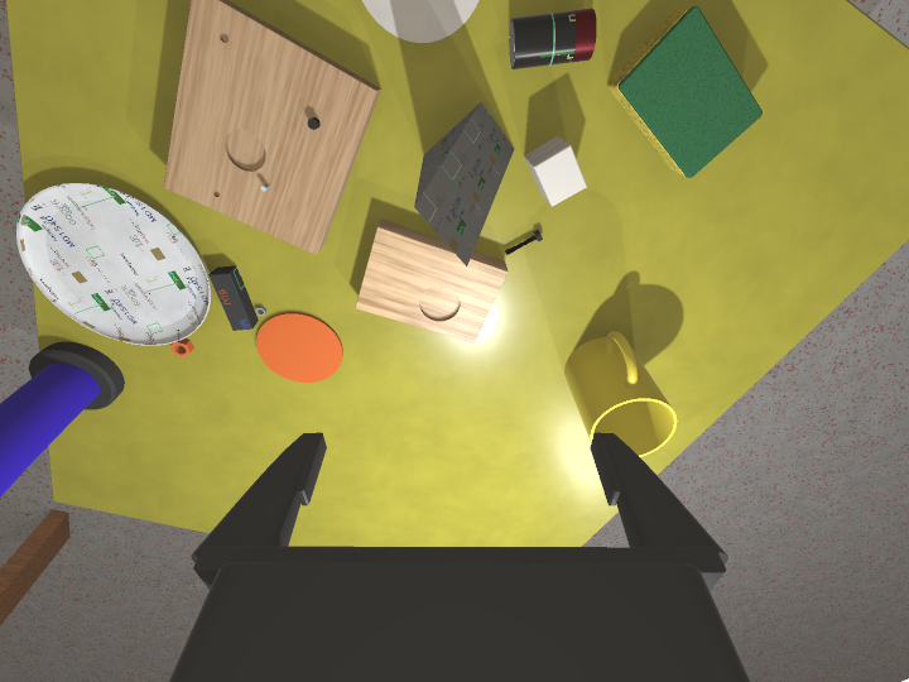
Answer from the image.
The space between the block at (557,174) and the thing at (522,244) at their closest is 35 millimetres.
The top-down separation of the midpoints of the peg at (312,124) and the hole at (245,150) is 65 millimetres.
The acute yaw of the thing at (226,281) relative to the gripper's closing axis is 86 degrees.
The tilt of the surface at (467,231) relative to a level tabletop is 68 degrees.
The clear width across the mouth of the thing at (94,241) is 174 millimetres.
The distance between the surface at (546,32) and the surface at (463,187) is 136 millimetres.
